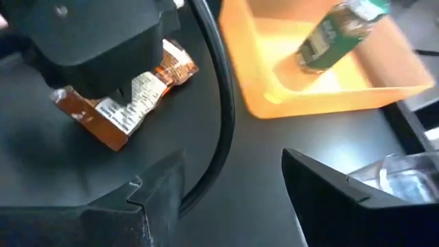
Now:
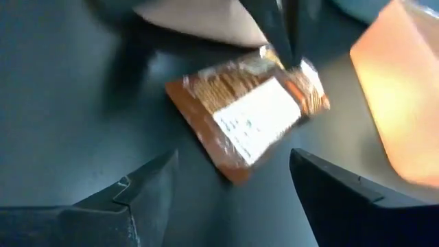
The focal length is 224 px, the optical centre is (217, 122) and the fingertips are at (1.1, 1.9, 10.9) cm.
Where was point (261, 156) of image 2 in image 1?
[136, 125]
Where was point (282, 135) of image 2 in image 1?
[155, 105]
